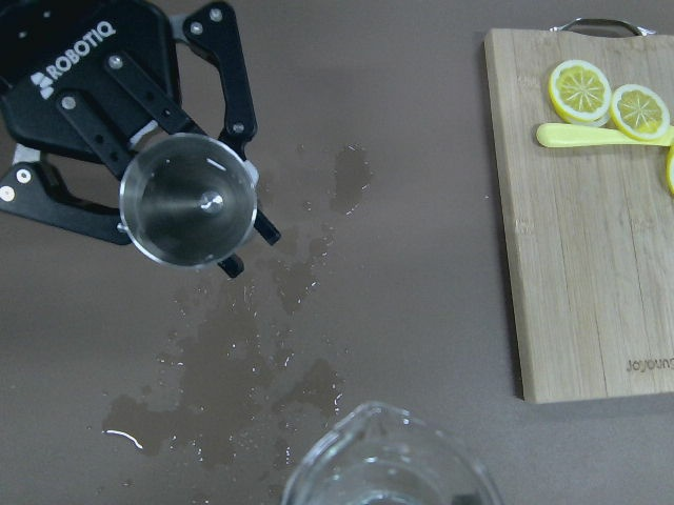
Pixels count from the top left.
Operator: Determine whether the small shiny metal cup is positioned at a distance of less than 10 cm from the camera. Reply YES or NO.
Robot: NO
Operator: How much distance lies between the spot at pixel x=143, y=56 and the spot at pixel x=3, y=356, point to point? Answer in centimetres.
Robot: 27.3 cm
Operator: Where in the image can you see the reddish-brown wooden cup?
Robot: I'd need a view that shows the reddish-brown wooden cup, and this one doesn't.
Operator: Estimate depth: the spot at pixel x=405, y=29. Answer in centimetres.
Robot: 45.0 cm
